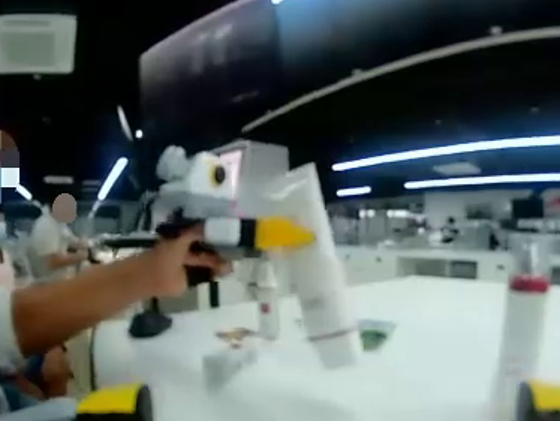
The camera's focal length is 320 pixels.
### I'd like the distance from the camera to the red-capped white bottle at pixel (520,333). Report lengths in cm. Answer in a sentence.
From where the picture was taken, the red-capped white bottle at pixel (520,333) is about 17.9 centimetres away.

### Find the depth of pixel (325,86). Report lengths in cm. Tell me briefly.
Along the camera's viewing axis, pixel (325,86) is 351.4 centimetres out.

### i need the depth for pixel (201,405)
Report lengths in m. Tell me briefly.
Looking through the camera, pixel (201,405) is about 0.259 metres away.

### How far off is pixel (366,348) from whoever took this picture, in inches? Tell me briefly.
From the lens, pixel (366,348) is about 15.9 inches away.

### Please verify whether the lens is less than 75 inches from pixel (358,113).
No

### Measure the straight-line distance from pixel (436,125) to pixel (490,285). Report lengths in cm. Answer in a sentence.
A straight line from pixel (436,125) to pixel (490,285) would be 393.9 centimetres long.

